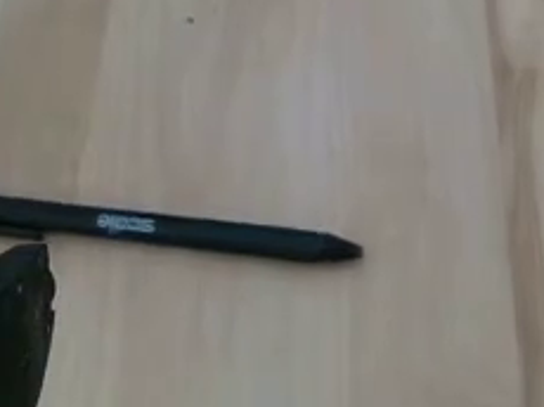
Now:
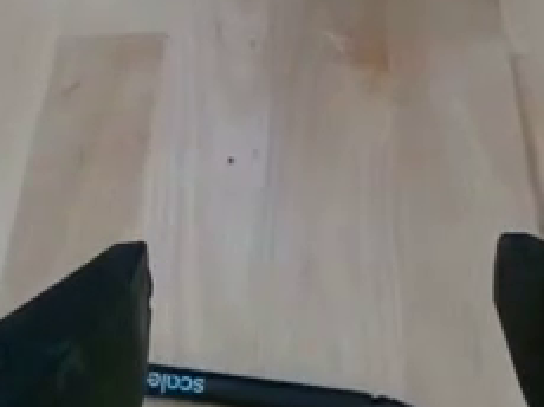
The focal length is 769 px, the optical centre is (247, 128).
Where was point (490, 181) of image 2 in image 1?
[448, 31]
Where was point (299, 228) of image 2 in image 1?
[255, 81]
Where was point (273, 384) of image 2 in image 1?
[220, 225]
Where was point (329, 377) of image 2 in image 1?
[277, 219]
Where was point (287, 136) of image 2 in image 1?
out of view
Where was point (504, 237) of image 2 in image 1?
on the gripper
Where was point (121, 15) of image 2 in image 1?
out of view
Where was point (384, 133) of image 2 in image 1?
out of view
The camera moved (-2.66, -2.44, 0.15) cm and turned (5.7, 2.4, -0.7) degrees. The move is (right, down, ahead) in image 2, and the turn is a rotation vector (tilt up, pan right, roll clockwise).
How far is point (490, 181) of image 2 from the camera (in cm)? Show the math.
Match in image 1: (448, 31)
Lens distortion: small
Corrected for the turn = (448, 31) rotated by (-5.7, -2.4, 0.7) degrees = (413, 111)
Parallax in x = 413 - 490 = -77 px
Pixels from centre = 413 - 247 = 166 px
Depth = (focal length × move right - pixels from centre × move ahead) / parallax = (769 × (-2.66) - 166 × 0.15) / (-77) = (-2045.54 - 24.9) / (-77) = -2070.44 / (-77) = 26.9 cm
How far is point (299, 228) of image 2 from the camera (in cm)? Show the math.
Match in image 1: (255, 81)
Lens distortion: small
Corrected for the turn = (255, 81) rotated by (-5.7, -2.4, 0.7) degrees = (223, 157)
Parallax in x = 223 - 299 = -76 px
Pixels from centre = 223 - 247 = -24 px
Depth = (focal length × move right - pixels from centre × move ahead) / parallax = (769 × (-2.66) - (-24) × 0.15) / (-76) = (-2045.54 - (-3.6)) / (-76) = -2041.94 / (-76) = 26.9 cm
